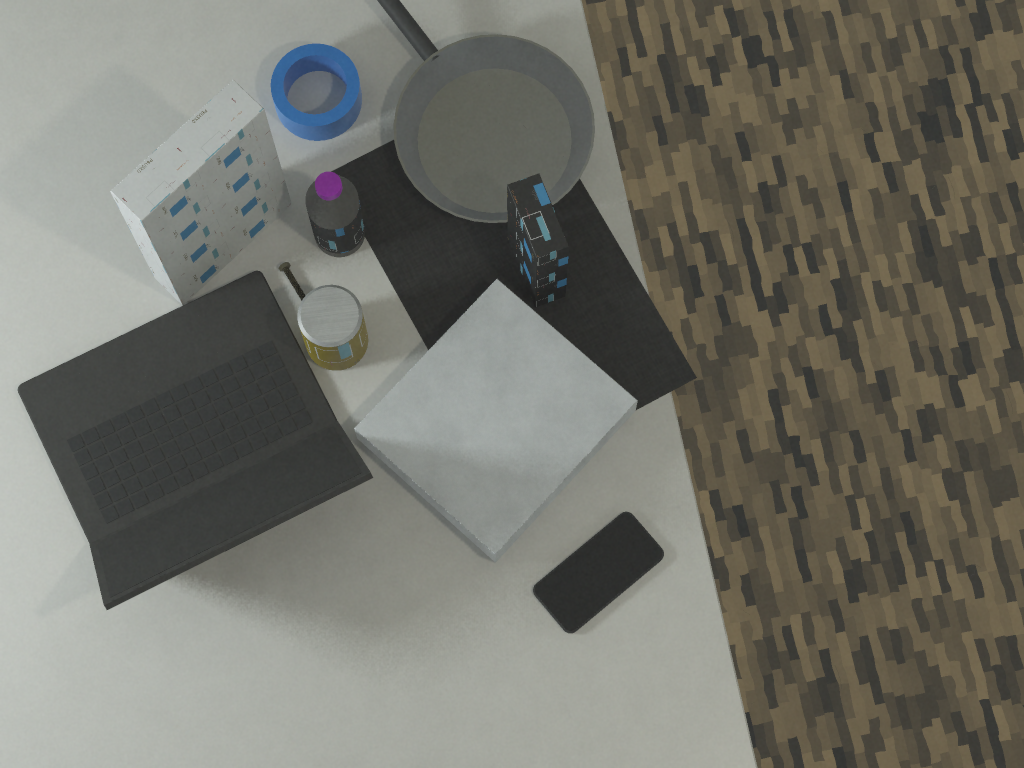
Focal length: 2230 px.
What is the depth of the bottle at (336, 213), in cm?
253.6
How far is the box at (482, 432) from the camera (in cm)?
258.4
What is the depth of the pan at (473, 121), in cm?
267.8
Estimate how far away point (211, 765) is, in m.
2.510
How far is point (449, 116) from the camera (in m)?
2.705
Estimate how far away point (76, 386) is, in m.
2.612
